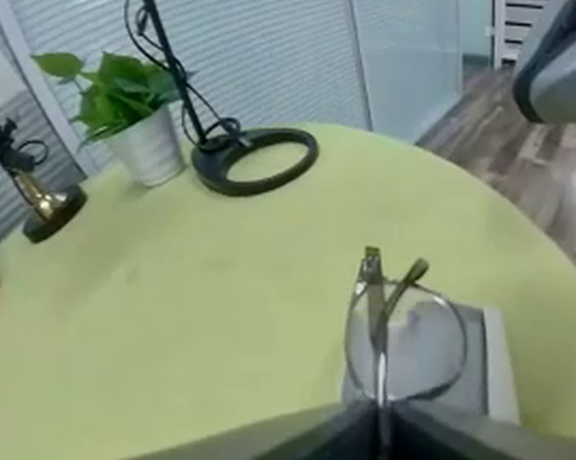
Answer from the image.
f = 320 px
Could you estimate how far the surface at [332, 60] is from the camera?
1.174 meters.

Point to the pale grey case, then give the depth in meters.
[493, 362], 0.150 meters

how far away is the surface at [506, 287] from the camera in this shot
0.190 meters.

